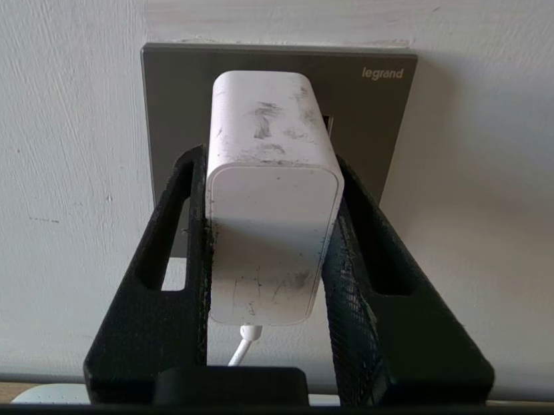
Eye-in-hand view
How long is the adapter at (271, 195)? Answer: 7.2 centimeters
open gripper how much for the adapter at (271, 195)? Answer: 3.0 centimeters
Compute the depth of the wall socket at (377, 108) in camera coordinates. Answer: 15.1 centimeters
